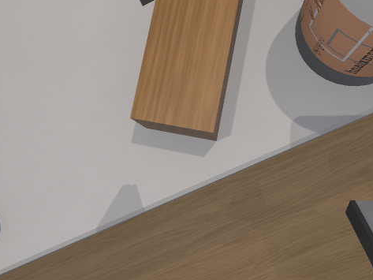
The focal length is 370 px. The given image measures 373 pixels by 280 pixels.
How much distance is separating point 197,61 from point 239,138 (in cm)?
4.4

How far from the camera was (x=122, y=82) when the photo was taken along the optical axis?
0.599ft

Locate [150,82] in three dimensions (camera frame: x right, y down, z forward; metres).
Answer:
(-0.015, -0.023, 0.150)

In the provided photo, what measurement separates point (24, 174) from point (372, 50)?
16.1 cm

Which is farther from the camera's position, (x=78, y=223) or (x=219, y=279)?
(x=219, y=279)

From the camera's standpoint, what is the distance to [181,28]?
151 mm

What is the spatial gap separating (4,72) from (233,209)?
0.640m

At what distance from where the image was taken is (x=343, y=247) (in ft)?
2.434

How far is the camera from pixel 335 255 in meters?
0.742

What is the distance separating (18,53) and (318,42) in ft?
0.484

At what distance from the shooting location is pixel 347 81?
0.164 m

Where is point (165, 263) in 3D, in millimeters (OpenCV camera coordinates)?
(-43, 255, 779)

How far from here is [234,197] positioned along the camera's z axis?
77.7 cm

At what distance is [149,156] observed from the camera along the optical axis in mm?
177

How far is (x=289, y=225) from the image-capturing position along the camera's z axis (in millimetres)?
758
